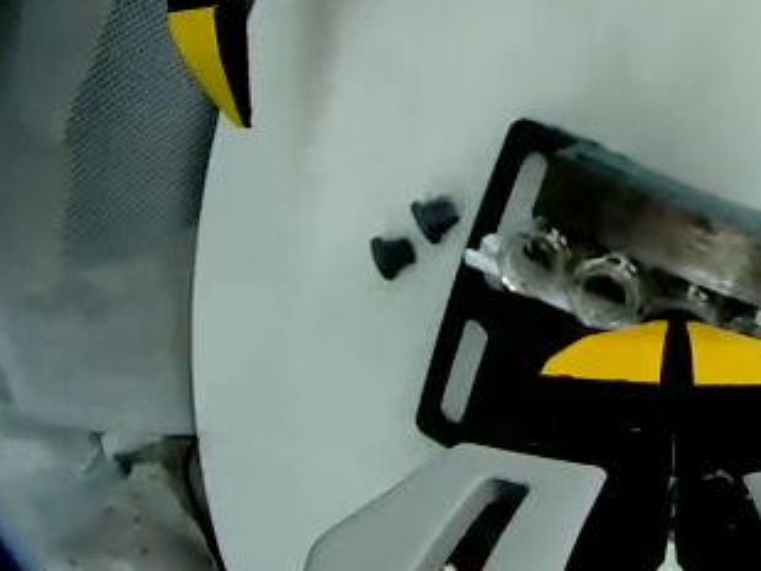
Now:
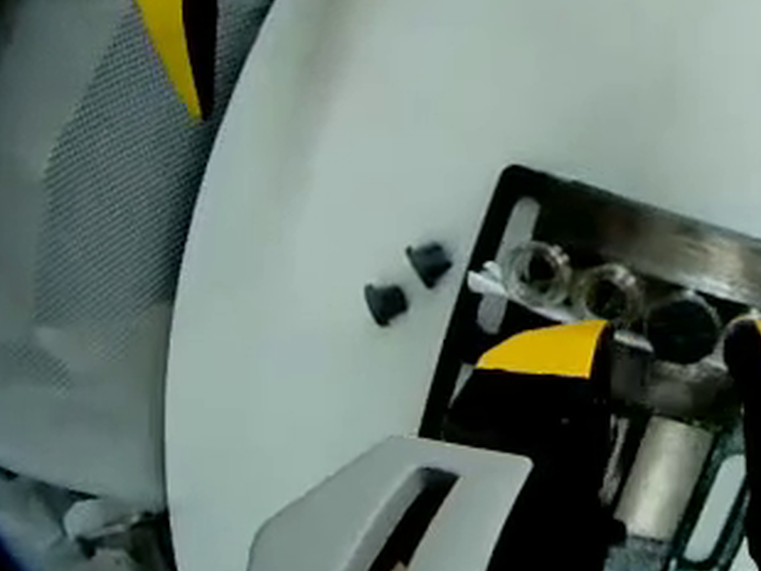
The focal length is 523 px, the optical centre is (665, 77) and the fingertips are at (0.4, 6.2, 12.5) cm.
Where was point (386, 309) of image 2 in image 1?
[393, 263]
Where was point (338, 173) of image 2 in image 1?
[347, 123]
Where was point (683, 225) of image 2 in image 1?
[695, 215]
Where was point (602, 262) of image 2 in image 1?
[602, 250]
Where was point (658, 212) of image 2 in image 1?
[672, 194]
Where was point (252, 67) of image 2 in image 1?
[263, 7]
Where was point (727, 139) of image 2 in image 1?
[756, 105]
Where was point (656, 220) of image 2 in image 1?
[665, 208]
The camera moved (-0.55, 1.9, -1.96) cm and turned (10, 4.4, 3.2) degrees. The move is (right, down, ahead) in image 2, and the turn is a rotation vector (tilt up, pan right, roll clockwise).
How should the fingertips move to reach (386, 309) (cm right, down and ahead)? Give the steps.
Match in image 1: (393, 263)
Lens distortion: significant, but it mostly cancels in the depth
Without the rotation = (393, 263) rotated by (-10, -4.4, -3.2) degrees = (328, 405)
Parallax in y = 405 - 309 = 96 px
Pixels from centre = 405 - 77 = 328 px
Depth = (focal length * move down - pixels from centre * move ahead) / parallax = (523 * 1.9 - 328 * (-1.96)) / 96 = (993.7 - (-642.88)) / 96 = 1636.58 / 96 = 17.0 cm
Right of the camera ≈ -10.9 cm
Down from the camera ≈ 9.1 cm
From the fingertips = (right, down, depth) - fingertips = (-10.9, 9.1, 17.0) - (0.4, 6.2, 12.5) = (-11.3, 2.9, 4.5) cm
Between the fingers? no
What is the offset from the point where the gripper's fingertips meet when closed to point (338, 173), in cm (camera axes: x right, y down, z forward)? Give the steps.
Match in image 1: (347, 123)
Lens distortion: too large to triangulate
Estimated depth ≈ 20.4 cm
Right of the camera ≈ -15.1 cm
Down from the camera ≈ 4.4 cm
From the fingertips = (right, down, depth) - fingertips = (-15.1, 4.4, 20.4) - (0.4, 6.2, 12.5) = (-15.5, -1.8, 7.9) cm
Between the fingers? no
